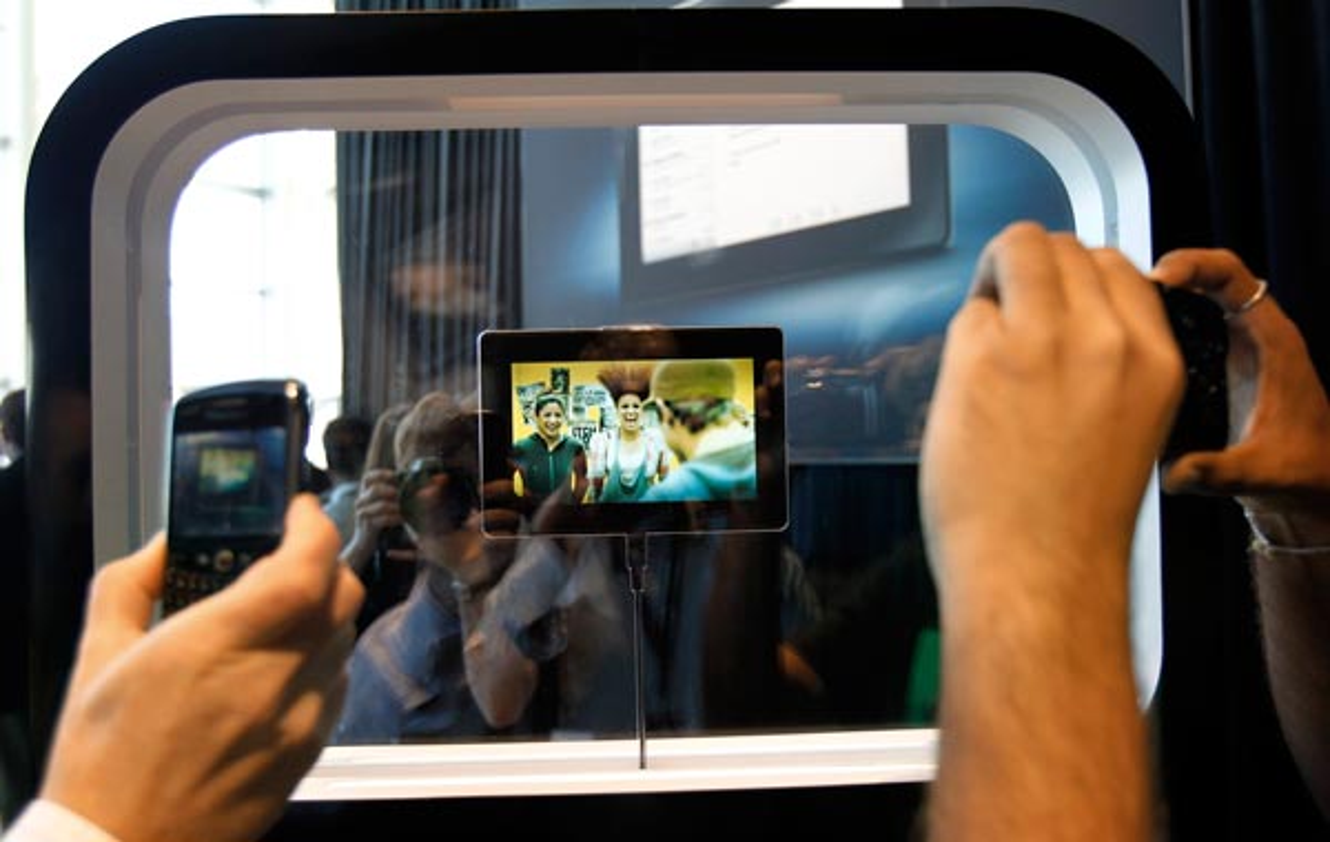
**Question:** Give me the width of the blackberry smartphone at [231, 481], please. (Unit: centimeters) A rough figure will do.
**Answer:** 6 cm

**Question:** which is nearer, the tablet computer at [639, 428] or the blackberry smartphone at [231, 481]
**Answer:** The blackberry smartphone

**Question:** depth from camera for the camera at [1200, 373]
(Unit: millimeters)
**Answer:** 612 mm

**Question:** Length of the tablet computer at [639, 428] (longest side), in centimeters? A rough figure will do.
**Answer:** 18 cm

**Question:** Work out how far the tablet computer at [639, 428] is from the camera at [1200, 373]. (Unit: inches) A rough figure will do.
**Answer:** 13 in

